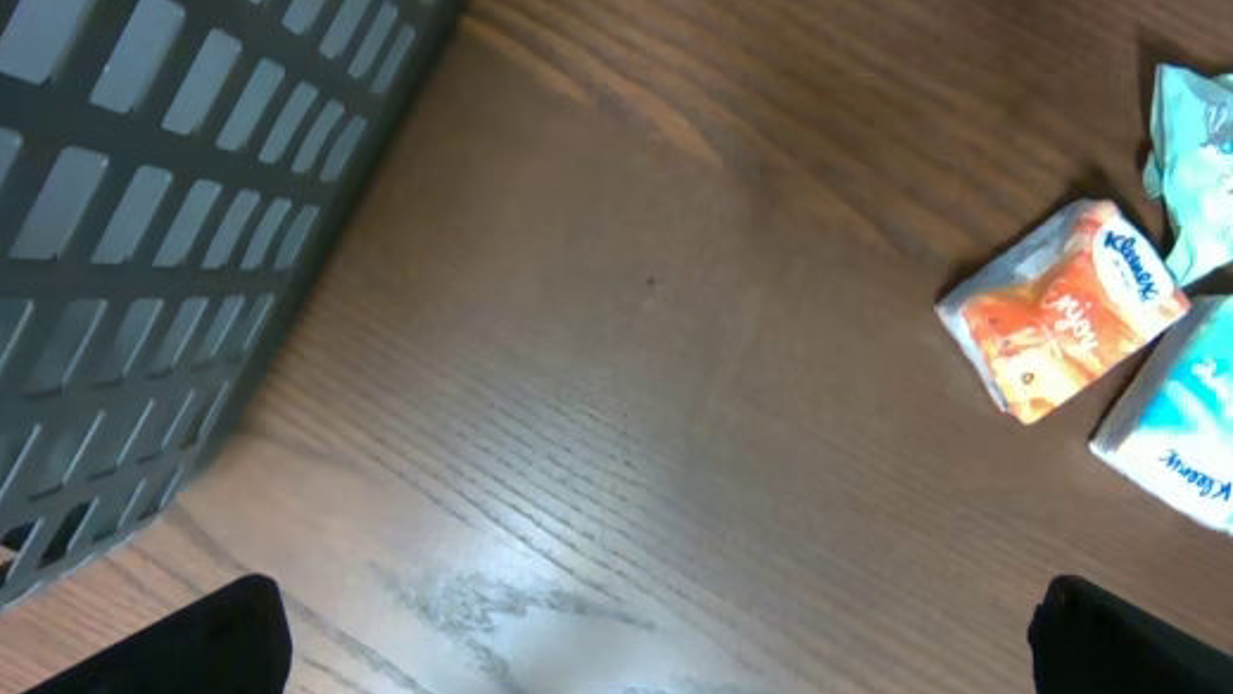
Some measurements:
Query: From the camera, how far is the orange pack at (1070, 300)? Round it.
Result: Estimated at 27 centimetres.
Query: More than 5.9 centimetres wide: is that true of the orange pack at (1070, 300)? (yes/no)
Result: yes
